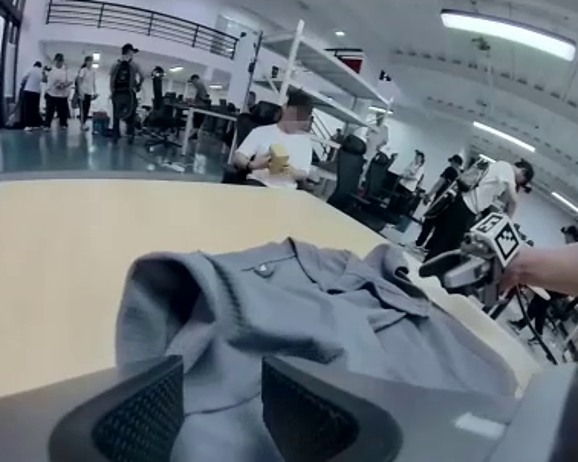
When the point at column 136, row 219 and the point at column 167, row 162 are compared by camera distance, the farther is the point at column 167, row 162.
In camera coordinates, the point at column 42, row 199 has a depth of 27.7 cm.
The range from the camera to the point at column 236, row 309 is 16.0 cm.
